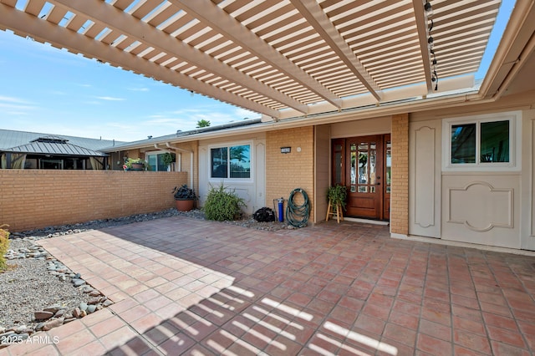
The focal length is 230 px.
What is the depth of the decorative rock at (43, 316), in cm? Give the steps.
Opposite edges: (33, 315), (53, 315)
True span ≈ 18.0 cm
Apparent span = 53 - 33 = 20 px
Depth = focal length × true span / apparent span = 230 × 18.0 / 20 = 207.0 cm
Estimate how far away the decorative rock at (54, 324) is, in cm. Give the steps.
Opposite edges: (42, 328), (64, 319)
True span ≈ 20.4 cm
Apparent span = √((64 - 42)² + (328 - 319)²) = 24 px
Depth = focal length × true span / apparent span = 230 × 20.4 / 24 = 195.5 cm
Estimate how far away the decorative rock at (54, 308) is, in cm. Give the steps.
Opposite edges: (42, 310), (64, 308)
True span ≈ 21.7 cm
Apparent span = √((64 - 42)² + (310 - 308)²) = 22 px
Depth = focal length × true span / apparent span = 230 × 21.7 / 22 = 226.9 cm
